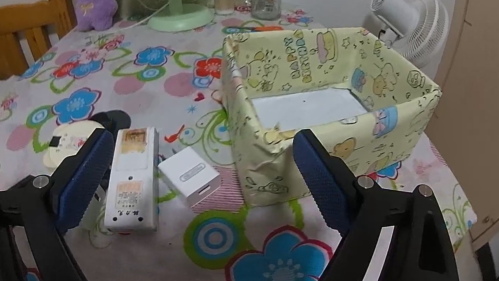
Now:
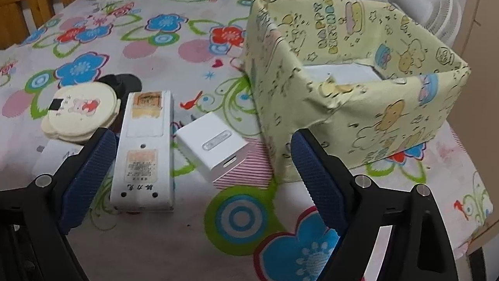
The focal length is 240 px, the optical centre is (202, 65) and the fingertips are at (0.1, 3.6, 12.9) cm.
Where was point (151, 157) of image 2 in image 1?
[137, 188]
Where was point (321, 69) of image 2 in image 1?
[296, 98]
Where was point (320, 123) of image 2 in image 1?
[269, 163]
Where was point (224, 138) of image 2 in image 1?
[198, 170]
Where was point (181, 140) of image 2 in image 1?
[162, 172]
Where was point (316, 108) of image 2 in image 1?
[263, 152]
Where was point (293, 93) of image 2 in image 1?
[246, 138]
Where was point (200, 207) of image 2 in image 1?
[180, 229]
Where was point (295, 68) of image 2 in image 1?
[247, 117]
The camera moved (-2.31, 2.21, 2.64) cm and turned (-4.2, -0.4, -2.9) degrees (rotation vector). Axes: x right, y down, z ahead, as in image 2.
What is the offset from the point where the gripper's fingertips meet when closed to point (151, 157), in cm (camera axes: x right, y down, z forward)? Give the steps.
In image 1: (137, 188)
Lens distortion: too large to triangulate
Estimated depth ~ 17.0 cm
Right of the camera ~ -3.9 cm
Down from the camera ~ 7.0 cm
From the fingertips = (right, down, depth) - fingertips = (-3.9, 7.0, 17.0) - (0.1, 3.6, 12.9) = (-4.0, 3.4, 4.1) cm
Between the fingers? no
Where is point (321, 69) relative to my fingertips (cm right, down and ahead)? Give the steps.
In image 1: (296, 98)
Lens distortion: too large to triangulate
Estimated depth ~ 26.8 cm
Right of the camera ~ 14.5 cm
Down from the camera ~ 0.5 cm
From the fingertips = (right, down, depth) - fingertips = (14.5, 0.5, 26.8) - (0.1, 3.6, 12.9) = (14.4, -3.1, 13.9) cm
Between the fingers? no
